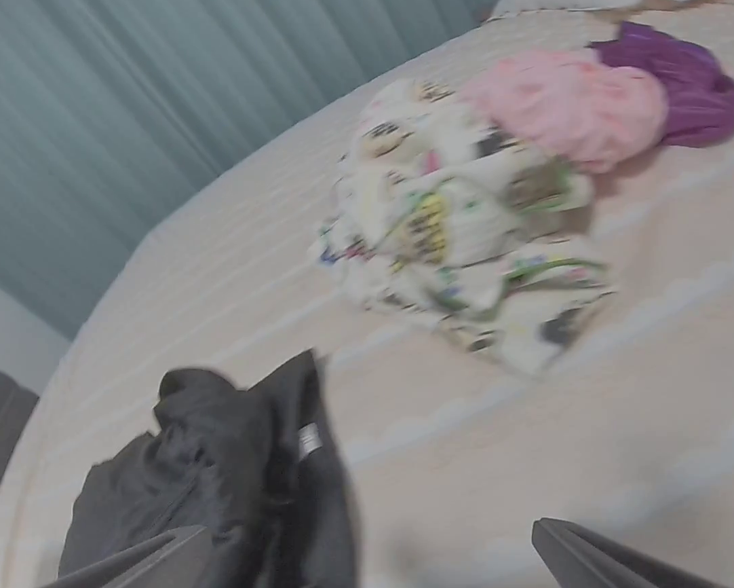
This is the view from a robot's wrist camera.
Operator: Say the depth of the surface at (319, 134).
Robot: roughly 0.822 meters
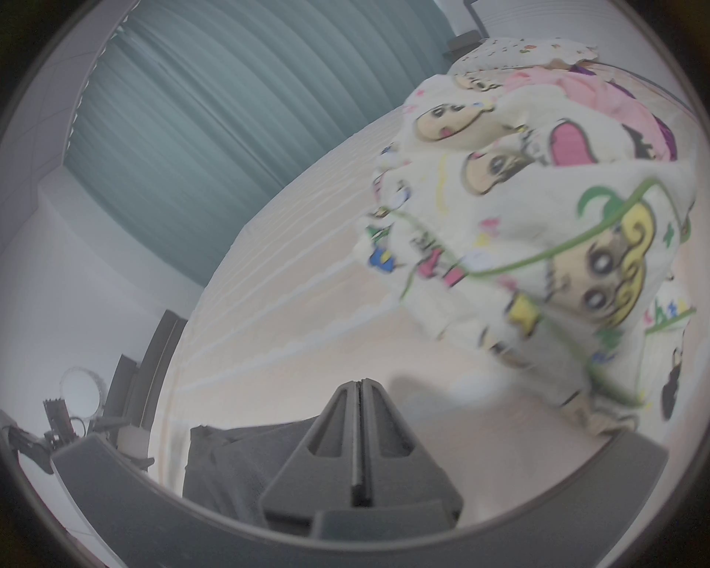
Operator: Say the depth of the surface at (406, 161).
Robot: roughly 0.122 meters
